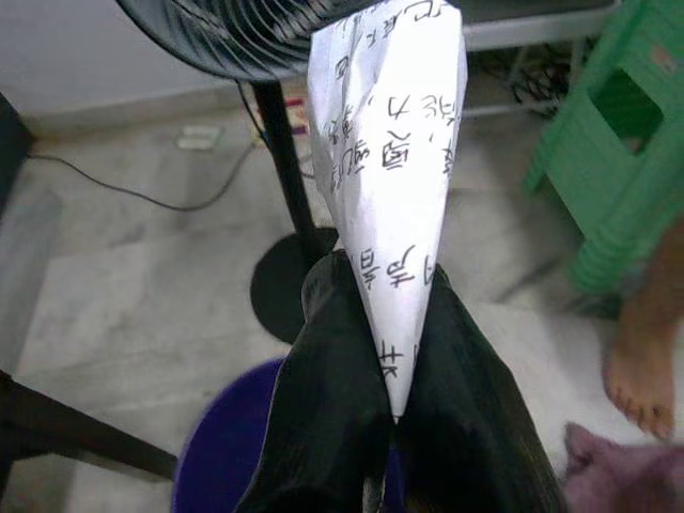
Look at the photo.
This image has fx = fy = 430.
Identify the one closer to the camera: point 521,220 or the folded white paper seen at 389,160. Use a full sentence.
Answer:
The nearer to the camera, of point 521,220 and the folded white paper seen at 389,160, is the folded white paper seen at 389,160.
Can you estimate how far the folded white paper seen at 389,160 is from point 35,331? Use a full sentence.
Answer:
The estimated distance from the folded white paper seen at 389,160 to point 35,331 is 1084 mm.
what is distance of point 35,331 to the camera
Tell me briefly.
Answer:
From the lens, point 35,331 is about 916 mm away.
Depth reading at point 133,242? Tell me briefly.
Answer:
Point 133,242 appears at a camera distance of 1024 mm.
